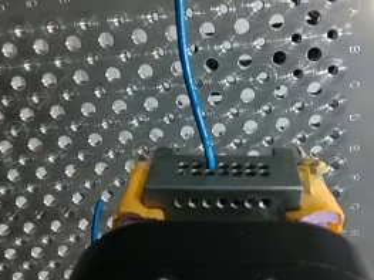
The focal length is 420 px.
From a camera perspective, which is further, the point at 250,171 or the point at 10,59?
the point at 10,59

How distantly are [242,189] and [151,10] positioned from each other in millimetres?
167

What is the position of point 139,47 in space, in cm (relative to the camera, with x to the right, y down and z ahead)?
(-2.8, -5.5, 25.8)

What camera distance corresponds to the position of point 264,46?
0.813 ft

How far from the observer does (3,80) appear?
0.277m

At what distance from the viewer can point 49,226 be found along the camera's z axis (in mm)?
308

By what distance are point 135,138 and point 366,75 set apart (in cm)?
14.7

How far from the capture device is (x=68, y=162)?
290mm

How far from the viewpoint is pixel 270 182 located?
0.114 metres

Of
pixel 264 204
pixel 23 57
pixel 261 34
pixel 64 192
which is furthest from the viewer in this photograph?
pixel 64 192

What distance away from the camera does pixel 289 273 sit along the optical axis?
0.073m

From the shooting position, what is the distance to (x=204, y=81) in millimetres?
260

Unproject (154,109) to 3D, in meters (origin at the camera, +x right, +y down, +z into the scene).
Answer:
(-0.020, -0.019, 0.270)

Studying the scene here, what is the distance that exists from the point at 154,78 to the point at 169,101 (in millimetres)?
17

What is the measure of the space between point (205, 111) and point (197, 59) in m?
0.033

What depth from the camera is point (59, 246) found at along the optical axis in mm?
313

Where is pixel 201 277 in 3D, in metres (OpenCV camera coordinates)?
(0.002, 0.024, 0.073)

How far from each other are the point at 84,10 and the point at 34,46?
38 mm

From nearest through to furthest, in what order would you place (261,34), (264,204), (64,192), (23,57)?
(264,204)
(261,34)
(23,57)
(64,192)

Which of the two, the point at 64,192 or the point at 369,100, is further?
the point at 64,192

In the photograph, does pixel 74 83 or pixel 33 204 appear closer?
pixel 74 83

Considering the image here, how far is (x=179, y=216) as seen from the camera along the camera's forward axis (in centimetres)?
11.9

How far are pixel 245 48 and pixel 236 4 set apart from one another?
0.025 meters
